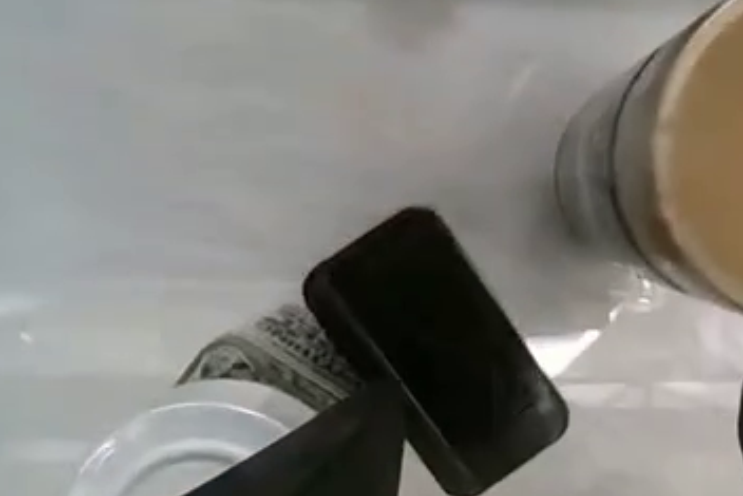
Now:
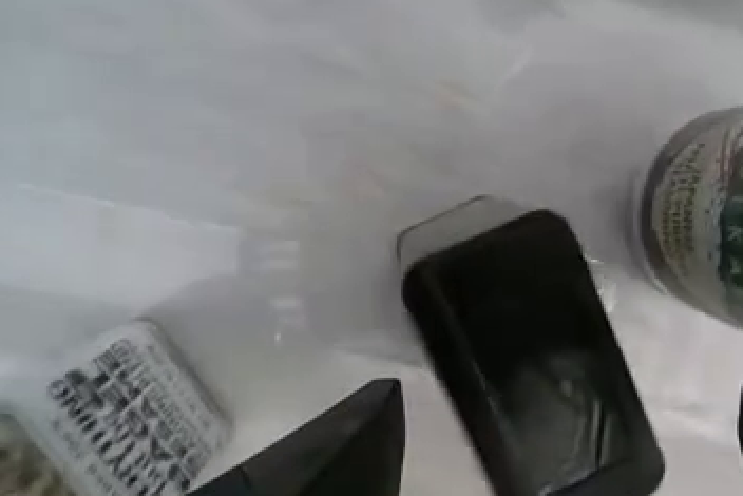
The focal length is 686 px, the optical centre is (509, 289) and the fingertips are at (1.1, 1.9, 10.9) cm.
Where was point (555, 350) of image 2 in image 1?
[446, 327]
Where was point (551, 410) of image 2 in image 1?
[453, 377]
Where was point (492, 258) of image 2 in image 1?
[374, 258]
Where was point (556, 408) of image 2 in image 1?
[457, 375]
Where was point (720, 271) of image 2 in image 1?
[602, 229]
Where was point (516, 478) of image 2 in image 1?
[436, 441]
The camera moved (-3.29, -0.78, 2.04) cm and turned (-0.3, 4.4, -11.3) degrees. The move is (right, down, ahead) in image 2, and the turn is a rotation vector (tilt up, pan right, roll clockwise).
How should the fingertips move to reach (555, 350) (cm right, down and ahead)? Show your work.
Same point in image 1: (446, 327)
Lens distortion: small
Without the rotation = (446, 327) rotated by (0.3, -4.4, 11.3) degrees = (387, 305)
Parallax in x = 387 - 555 = -168 px
Pixels from centre = 387 - 509 = -122 px
Depth = (focal length · move right - pixels from centre · move ahead) / parallax = (686 · (-3.29) - (-122) · 2.04) / (-168) = (-2256.94 - (-248.88)) / (-168) = -2008.06 / (-168) = 12.0 cm
Right of the camera = (x - centre x) · depth / focal length = (555 - 509) · 12.0 / 686 = 0.8 cm
Down from the camera = (y - centre y) · depth / focal length = (350 - 289) · 12.0 / 686 = 1.1 cm
Offset = (right, down, depth) - fingertips = (0.8, 1.1, 12.0) - (1.1, 1.9, 10.9) = (-0.3, -0.8, 1.1) cm
Would the fingertips close on that exact spot? maybe
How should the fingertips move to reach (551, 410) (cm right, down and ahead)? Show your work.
Same point in image 1: (453, 377)
Lens distortion: small
Without the rotation = (453, 377) rotated by (0.3, -4.4, 11.3) degrees = (384, 356)
Parallax in x = 384 - 551 = -167 px
Pixels from centre = 384 - 509 = -125 px
Depth = (focal length · move right - pixels from centre · move ahead) / parallax = (686 · (-3.29) - (-125) · 2.04) / (-167) = (-2256.94 - (-255)) / (-167) = -2001.94 / (-167) = 12.0 cm
Right of the camera = (x - centre x) · depth / focal length = (551 - 509) · 12.0 / 686 = 0.7 cm
Down from the camera = (y - centre y) · depth / focal length = (410 - 289) · 12.0 / 686 = 2.1 cm
Offset = (right, down, depth) - fingertips = (0.7, 2.1, 12.0) - (1.1, 1.9, 10.9) = (-0.4, 0.2, 1.1) cm
Would the fingertips close on that exact spot? maybe
